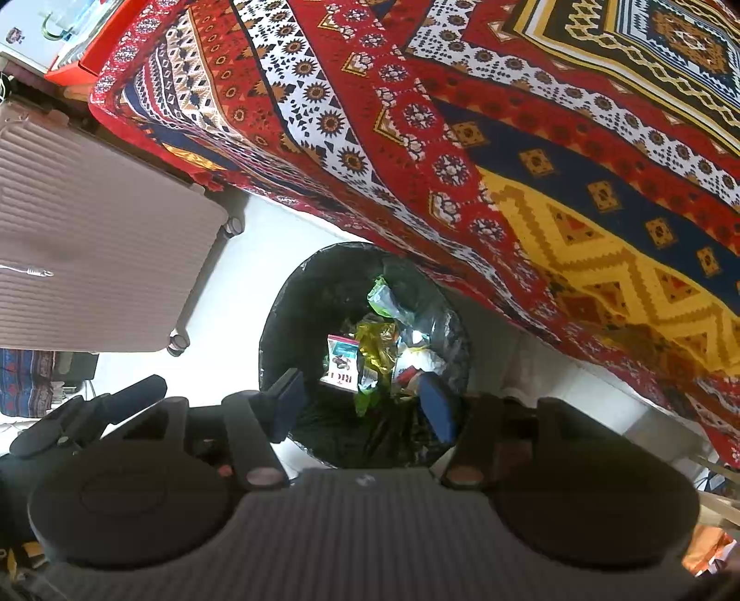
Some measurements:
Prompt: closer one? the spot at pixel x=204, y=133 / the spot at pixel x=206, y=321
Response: spot at pixel x=204, y=133

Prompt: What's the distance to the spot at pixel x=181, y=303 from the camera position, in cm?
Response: 90

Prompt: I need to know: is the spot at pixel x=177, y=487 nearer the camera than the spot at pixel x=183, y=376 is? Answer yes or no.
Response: Yes

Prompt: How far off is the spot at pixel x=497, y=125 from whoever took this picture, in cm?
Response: 13

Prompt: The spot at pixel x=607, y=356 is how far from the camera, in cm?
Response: 18

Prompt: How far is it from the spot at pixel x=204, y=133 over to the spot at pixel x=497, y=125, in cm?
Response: 20

